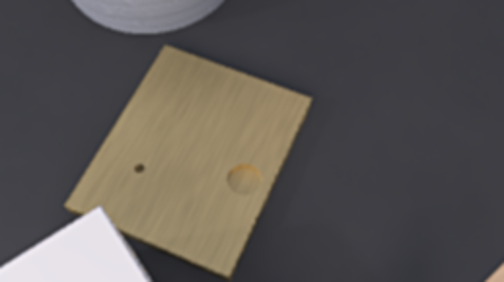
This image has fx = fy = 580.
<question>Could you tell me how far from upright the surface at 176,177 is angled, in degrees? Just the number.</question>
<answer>90</answer>
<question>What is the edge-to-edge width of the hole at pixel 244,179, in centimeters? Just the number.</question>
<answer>1.8</answer>
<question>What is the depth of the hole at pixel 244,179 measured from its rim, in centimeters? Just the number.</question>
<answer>0.6</answer>
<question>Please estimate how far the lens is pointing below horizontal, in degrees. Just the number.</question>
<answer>63</answer>
